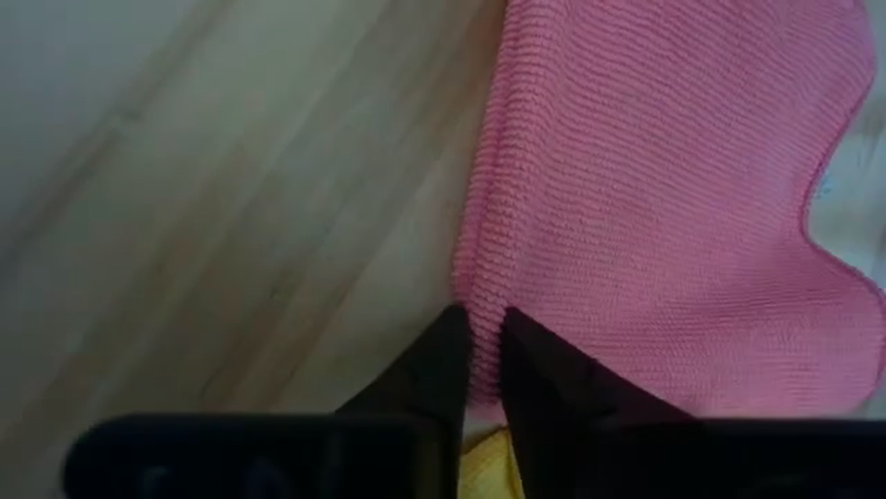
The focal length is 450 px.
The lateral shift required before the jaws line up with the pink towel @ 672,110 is 53 mm to the right.
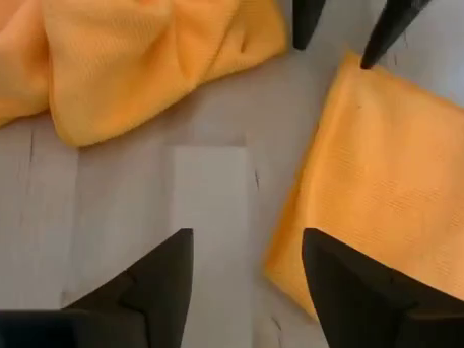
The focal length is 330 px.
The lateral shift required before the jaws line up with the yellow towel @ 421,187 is 105 mm to the right.
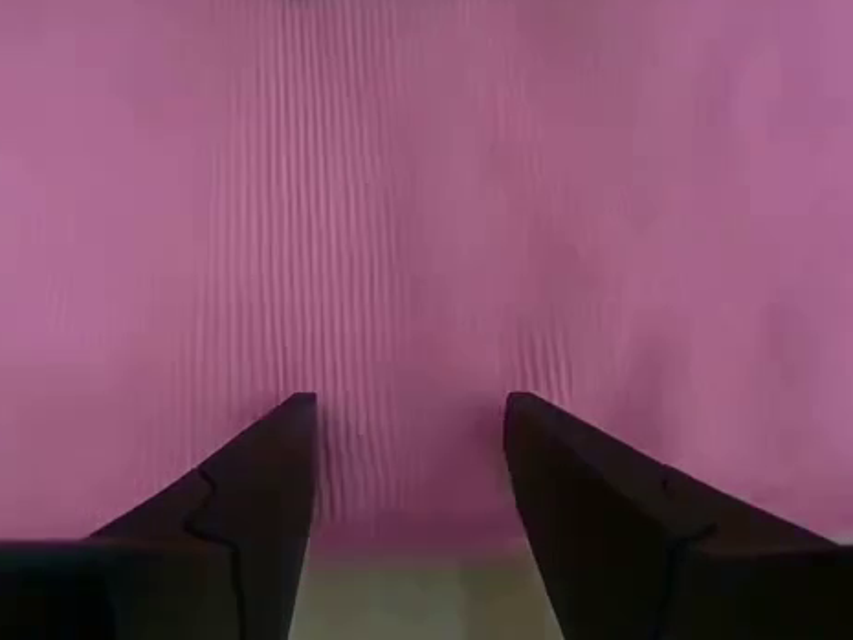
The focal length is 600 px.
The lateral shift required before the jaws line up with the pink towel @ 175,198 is 53 mm to the left.
